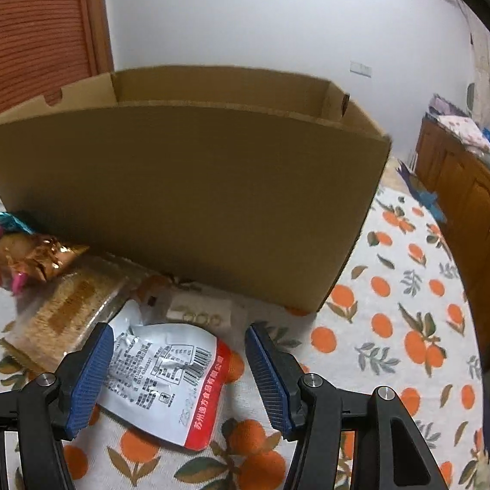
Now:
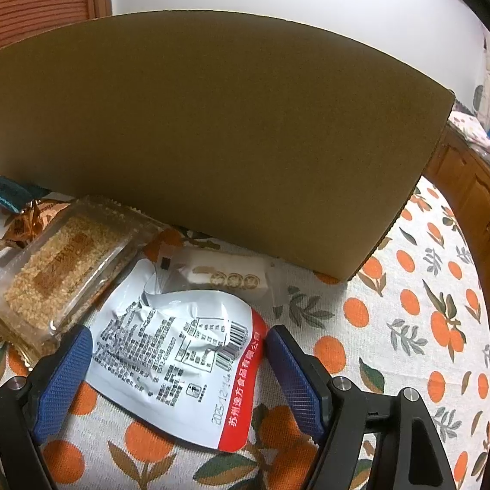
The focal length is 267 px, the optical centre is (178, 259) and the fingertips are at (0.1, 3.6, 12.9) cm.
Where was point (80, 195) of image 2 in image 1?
[83, 244]
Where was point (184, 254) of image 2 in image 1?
[167, 295]
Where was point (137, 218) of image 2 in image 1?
[128, 267]
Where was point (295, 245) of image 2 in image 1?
[263, 285]
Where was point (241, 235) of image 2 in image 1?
[216, 278]
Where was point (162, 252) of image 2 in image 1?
[151, 292]
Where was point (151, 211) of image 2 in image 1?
[140, 259]
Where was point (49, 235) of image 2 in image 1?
[58, 283]
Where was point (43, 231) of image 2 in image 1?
[53, 278]
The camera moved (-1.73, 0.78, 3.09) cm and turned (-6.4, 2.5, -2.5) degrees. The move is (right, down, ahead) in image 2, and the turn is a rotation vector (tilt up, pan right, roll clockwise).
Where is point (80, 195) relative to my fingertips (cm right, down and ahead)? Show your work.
Match in image 1: (83, 244)
Lens distortion: too large to triangulate
Estimated depth ≈ 18.2 cm
Right of the camera ≈ -7.2 cm
Down from the camera ≈ -4.7 cm
Offset = (right, down, depth) - fingertips = (-7.2, -4.7, 18.2) - (0.1, 3.6, 12.9) = (-7.3, -8.3, 5.3) cm
If I closed now, would that point be between the fingertips? no
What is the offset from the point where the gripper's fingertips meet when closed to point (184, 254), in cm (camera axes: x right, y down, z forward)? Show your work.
Match in image 1: (167, 295)
Lens distortion: small
With the camera's turn undone = (167, 295) rotated by (6.4, -2.5, 2.5) degrees = (155, 264)
Disparity in x = 155 - 184 = -29 px
Pixels from centre = 155 - 178 = -23 px
Depth = (focal length * move right - pixels from centre * move ahead) / disparity = (267 * (-1.73) - (-23) * 3.09) / (-29) = (-461.91 - (-71.07)) / (-29) = -390.84 / (-29) = 13.5 cm
Right of the camera = (x - centre x) * depth / focal length = (184 - 178) * 13.5 / 267 = 0.3 cm
Down from the camera = (y - centre y) * depth / focal length = (254 - 259) * 13.5 / 267 = -0.3 cm
Offset = (right, down, depth) - fingertips = (0.3, -0.3, 13.5) - (0.1, 3.6, 12.9) = (0.2, -3.9, 0.6) cm
If I closed now, would that point be between the fingertips? no
